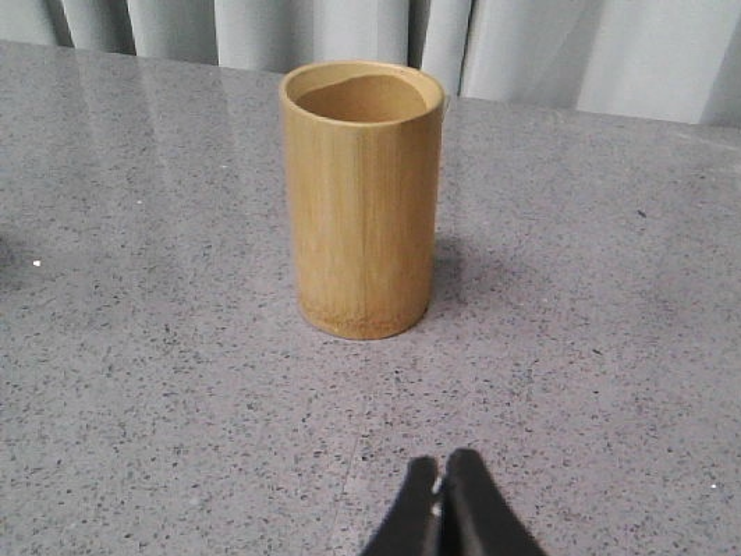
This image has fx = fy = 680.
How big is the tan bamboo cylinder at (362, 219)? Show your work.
Actual span ≈ 14.9 cm
Edges: (362, 62), (362, 337)
Span in pixels = 337 - 62 = 275 px
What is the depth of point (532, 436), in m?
0.341
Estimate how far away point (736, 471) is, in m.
0.334
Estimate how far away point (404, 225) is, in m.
0.349
